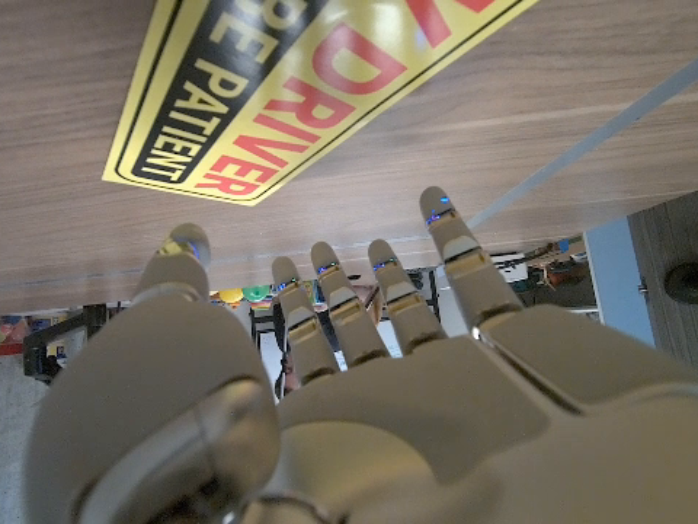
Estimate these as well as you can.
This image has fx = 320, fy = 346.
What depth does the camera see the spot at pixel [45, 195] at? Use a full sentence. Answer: The camera depth at the spot at pixel [45, 195] is 18.2 cm.
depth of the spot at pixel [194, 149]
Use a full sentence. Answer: The range from the camera to the spot at pixel [194, 149] is 16.5 cm.
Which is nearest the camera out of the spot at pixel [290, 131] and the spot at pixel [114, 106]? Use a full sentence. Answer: Between the spot at pixel [290, 131] and the spot at pixel [114, 106], the one closer to the camera is the spot at pixel [114, 106].
